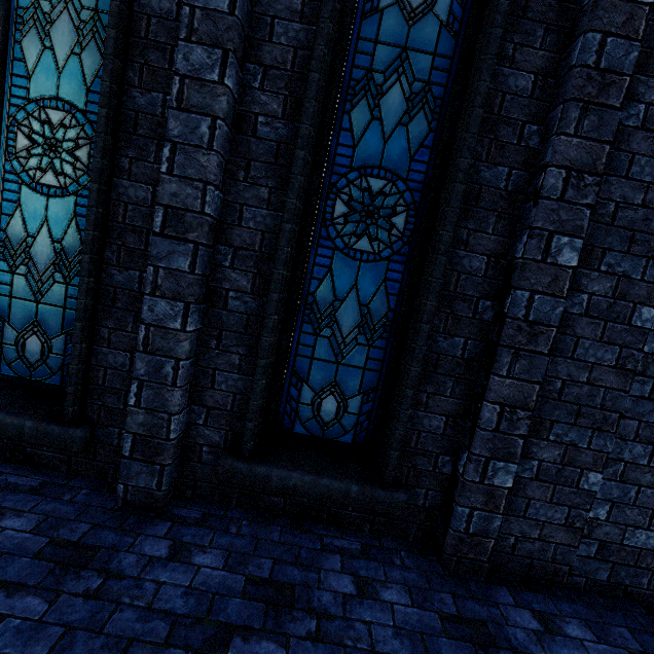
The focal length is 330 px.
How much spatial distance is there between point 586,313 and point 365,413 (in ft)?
6.98

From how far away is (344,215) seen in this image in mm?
3114

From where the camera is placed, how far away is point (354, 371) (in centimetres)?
329

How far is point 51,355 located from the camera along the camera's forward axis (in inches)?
130

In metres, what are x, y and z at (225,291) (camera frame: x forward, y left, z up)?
(2.98, 0.92, 0.32)

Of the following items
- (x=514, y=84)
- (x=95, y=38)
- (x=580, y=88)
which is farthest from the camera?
(x=95, y=38)

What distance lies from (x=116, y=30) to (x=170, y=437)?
335cm

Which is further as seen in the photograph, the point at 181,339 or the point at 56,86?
the point at 56,86

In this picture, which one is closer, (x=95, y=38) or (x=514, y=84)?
(x=514, y=84)

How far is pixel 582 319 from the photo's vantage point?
2759 millimetres

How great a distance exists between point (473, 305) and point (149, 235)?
2.96m

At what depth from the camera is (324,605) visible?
7.91 feet

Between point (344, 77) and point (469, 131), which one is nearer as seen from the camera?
point (469, 131)

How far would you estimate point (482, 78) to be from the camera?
2.63 m

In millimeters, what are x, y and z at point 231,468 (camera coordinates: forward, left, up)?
(2987, 864, -1284)

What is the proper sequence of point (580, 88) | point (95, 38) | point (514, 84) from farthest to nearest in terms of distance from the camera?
1. point (95, 38)
2. point (514, 84)
3. point (580, 88)

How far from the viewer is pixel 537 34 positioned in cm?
270

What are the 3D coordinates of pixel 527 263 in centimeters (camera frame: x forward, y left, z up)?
(265, -161, 51)

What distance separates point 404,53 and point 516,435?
11.5ft

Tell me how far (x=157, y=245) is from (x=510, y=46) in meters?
3.32

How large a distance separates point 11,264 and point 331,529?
13.2 ft

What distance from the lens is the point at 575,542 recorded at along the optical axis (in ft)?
9.84

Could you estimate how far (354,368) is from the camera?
3.29 meters
